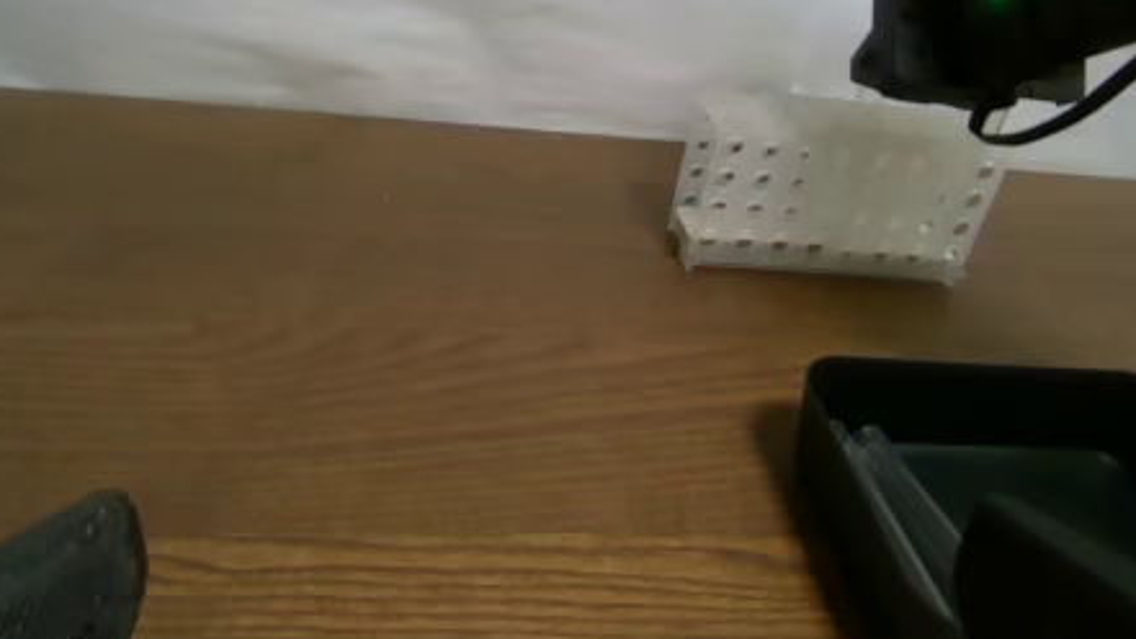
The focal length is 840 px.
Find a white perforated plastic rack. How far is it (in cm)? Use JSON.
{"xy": [828, 184], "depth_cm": 47.7}
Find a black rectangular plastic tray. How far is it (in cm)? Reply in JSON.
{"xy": [1090, 441], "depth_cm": 38.8}
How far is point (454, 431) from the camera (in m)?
0.353
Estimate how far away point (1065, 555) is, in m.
0.079
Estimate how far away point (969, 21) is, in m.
0.358
